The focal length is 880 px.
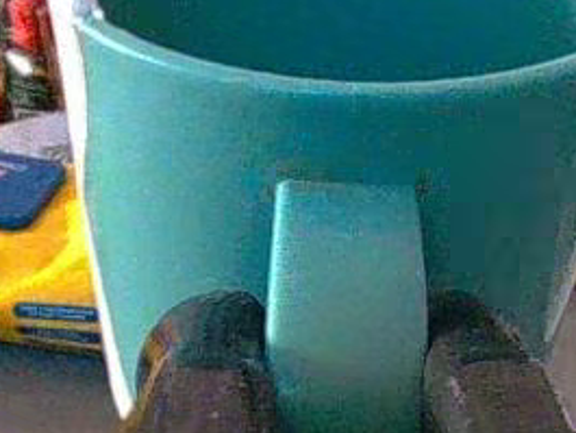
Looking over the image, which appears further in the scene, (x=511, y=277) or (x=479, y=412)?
(x=511, y=277)

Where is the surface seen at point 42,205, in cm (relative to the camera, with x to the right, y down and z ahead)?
(-10.5, -0.5, 36.7)

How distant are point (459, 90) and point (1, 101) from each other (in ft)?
1.595

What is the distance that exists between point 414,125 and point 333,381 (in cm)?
2.8

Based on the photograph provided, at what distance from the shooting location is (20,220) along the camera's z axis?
353 mm

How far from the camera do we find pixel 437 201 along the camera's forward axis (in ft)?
0.315

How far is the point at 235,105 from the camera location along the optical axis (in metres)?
0.091

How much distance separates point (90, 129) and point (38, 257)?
236mm

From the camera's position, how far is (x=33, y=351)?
0.347m

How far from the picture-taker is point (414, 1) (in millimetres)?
158

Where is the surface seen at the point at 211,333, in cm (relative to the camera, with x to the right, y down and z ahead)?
(-0.7, 1.1, 8.3)

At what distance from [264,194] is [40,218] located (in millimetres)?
284

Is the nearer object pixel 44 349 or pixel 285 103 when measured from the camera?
pixel 285 103

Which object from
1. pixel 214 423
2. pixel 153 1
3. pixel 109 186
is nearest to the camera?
pixel 214 423

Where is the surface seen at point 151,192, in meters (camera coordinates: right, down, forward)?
(-0.017, -0.003, 0.104)

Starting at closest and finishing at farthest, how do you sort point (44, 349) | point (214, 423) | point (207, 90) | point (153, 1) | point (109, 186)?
point (214, 423) → point (207, 90) → point (109, 186) → point (153, 1) → point (44, 349)

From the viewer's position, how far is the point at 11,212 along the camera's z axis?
1.166ft

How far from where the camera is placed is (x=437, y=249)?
0.328ft

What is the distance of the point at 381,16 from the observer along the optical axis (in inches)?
6.33

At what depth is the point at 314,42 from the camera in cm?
16.4
